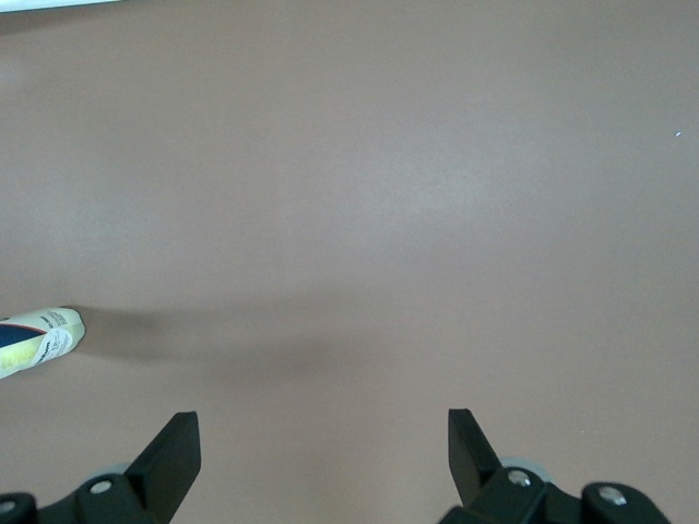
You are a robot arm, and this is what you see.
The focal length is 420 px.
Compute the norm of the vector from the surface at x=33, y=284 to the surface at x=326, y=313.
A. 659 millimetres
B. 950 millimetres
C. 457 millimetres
C.
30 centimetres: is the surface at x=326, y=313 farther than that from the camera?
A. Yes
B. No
A.
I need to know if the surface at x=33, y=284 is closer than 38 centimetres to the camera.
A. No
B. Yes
A.
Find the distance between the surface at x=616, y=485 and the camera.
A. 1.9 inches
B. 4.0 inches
B.
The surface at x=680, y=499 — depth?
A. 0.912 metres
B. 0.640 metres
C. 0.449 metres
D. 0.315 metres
B.
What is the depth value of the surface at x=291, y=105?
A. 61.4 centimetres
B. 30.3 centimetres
A.
